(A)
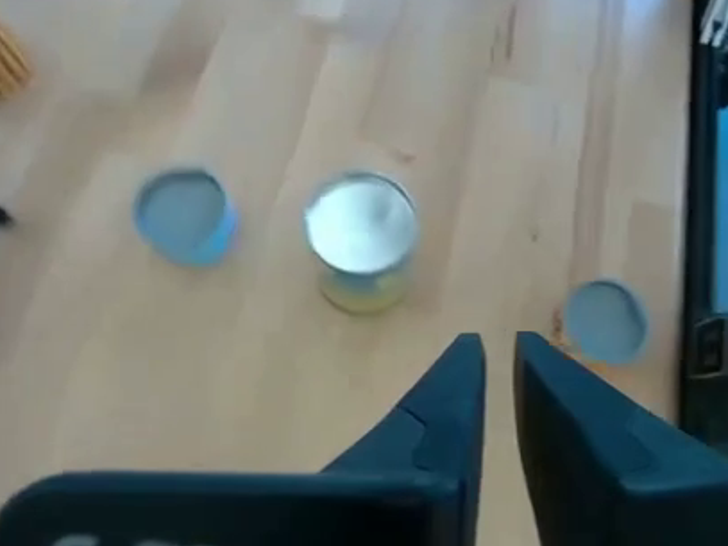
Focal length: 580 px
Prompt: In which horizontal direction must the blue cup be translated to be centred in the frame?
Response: right

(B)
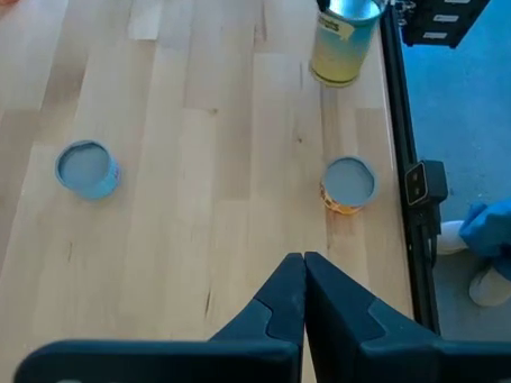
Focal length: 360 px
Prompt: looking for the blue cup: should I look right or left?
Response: left

